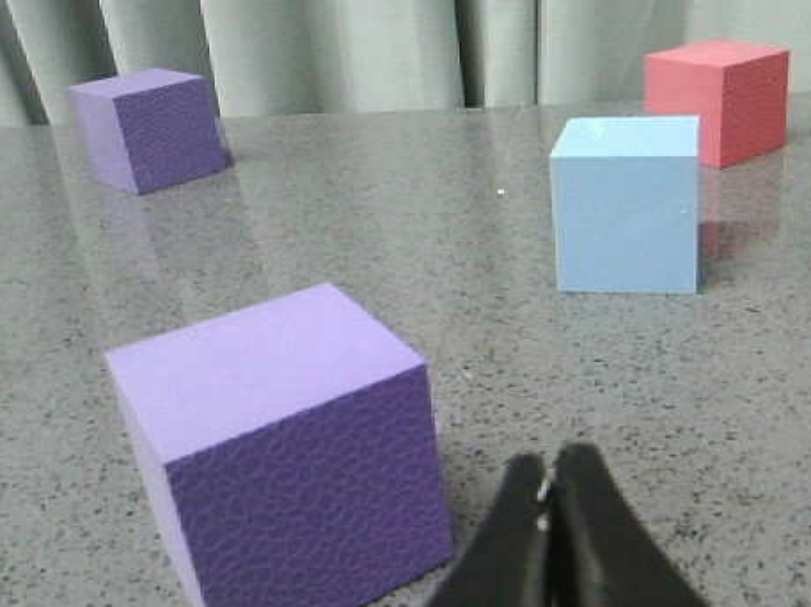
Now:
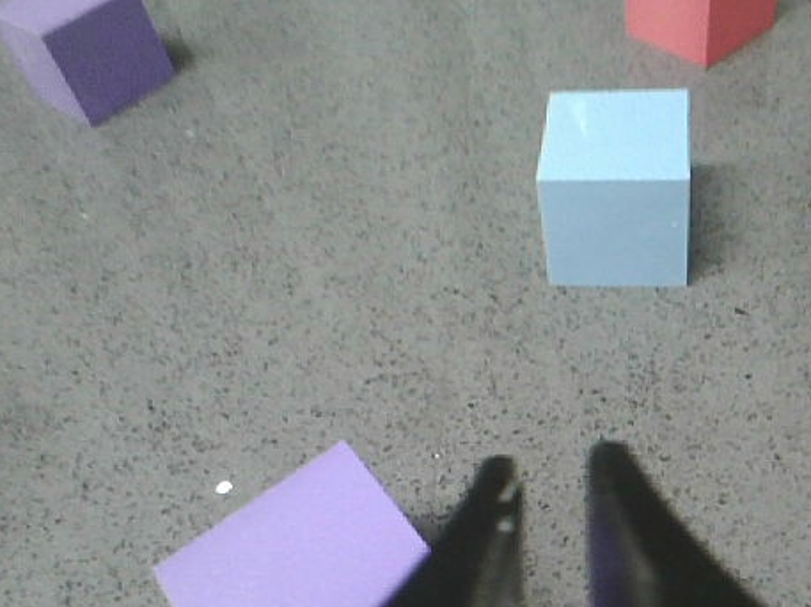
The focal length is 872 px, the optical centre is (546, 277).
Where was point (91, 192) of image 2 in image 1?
[124, 230]
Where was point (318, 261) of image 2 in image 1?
[330, 274]
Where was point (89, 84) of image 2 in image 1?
[146, 153]
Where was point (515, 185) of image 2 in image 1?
[531, 232]
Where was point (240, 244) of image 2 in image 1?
[256, 262]
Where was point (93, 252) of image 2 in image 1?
[112, 265]
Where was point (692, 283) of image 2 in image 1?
[703, 292]
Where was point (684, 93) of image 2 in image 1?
[695, 119]
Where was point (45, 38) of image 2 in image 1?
[116, 101]
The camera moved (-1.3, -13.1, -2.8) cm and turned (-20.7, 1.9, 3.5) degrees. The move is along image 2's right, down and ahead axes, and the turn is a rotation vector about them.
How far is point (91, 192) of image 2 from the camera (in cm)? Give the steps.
Same point in image 1: (124, 230)
Lens distortion: small
With the camera's turn undone = (124, 230) rotated by (20.7, -1.9, -3.5) degrees = (37, -80)
Shift in y = -80 - 192 = -272 px
Pixels from centre = -80 - 277 = -357 px
Depth = (focal length * move down - pixels from centre * move ahead) / shift = (872 * (-13.1) - (-357) * (-2.8)) / (-272) = (-11423.2 - 999.6) / (-272) = -12422.8 / (-272) = 45.7 cm
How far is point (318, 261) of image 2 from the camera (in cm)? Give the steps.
Same point in image 1: (330, 274)
Lens distortion: small
With the camera's turn undone = (330, 274) rotated by (20.7, -1.9, -3.5) degrees = (273, -42)
Shift in y = -42 - 261 = -303 px
Pixels from centre = -42 - 277 = -319 px
Depth = (focal length * move down - pixels from centre * move ahead) / shift = (872 * (-13.1) - (-319) * (-2.8)) / (-303) = (-11423.2 - 893.2) / (-303) = -12316.4 / (-303) = 40.6 cm
